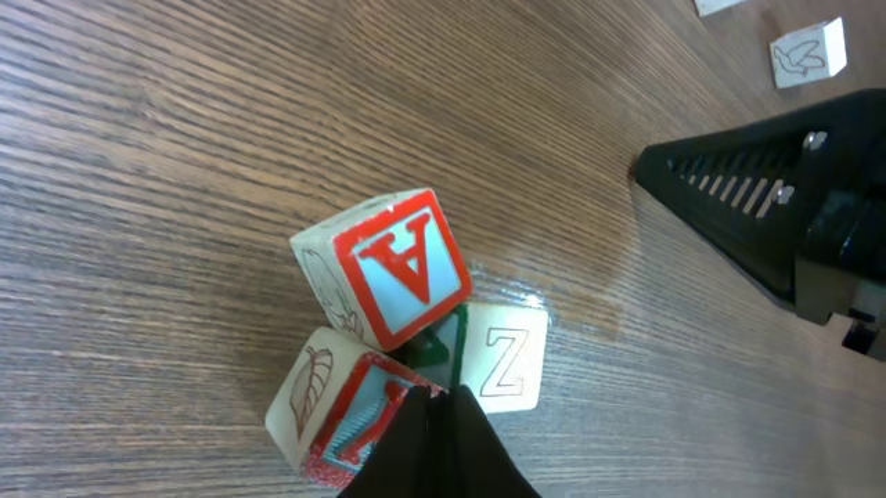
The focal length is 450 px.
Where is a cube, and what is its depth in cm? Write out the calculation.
Pixel: (807, 53)
Edge pixels: (803, 30), (816, 81)
Size in pixels = sqrt((816 - 803)^2 + (81 - 30)^2) = 53 px
True size ≈ 3.2 cm
Depth = focal length * true size / size in pixels = 450 * 3.2 / 53 = 27.2 cm
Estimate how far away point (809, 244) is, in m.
0.118
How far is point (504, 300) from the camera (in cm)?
16.2
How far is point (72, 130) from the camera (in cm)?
9.3
